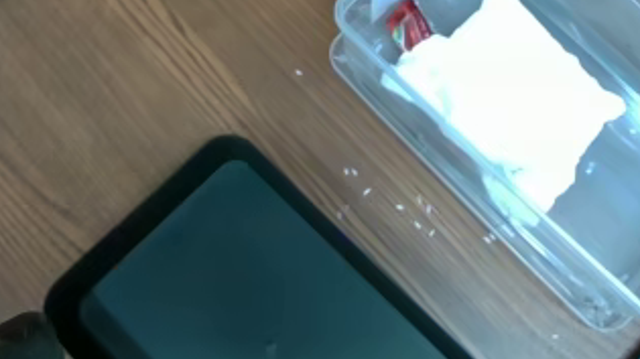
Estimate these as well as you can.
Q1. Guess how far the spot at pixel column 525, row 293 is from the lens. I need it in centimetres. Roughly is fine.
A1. 51 centimetres

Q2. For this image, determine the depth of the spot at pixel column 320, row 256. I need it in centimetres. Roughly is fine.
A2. 51 centimetres

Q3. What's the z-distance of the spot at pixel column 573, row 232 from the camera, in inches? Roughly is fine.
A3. 20 inches

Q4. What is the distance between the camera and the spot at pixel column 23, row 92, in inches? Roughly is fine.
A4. 22 inches

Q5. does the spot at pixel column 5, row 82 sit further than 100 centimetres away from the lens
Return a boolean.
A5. false

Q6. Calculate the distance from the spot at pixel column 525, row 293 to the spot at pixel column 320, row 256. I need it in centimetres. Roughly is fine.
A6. 16 centimetres

